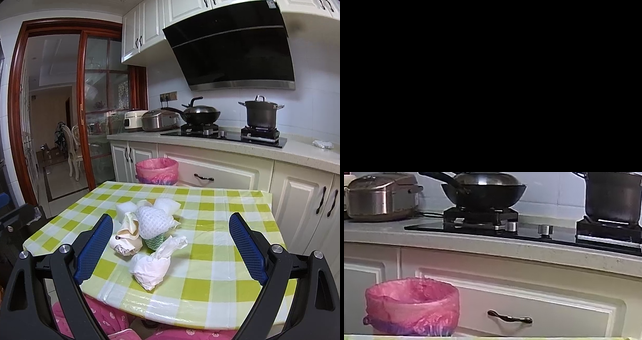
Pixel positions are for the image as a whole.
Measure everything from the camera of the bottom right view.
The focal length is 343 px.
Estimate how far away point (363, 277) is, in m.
1.17
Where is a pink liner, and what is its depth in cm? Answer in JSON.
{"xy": [412, 306], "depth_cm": 78.4}
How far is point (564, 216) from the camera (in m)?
1.33
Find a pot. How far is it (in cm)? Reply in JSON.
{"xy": [614, 197], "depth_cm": 89.4}
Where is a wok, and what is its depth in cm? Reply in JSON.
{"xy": [483, 189], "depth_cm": 105.8}
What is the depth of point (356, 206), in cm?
136.4
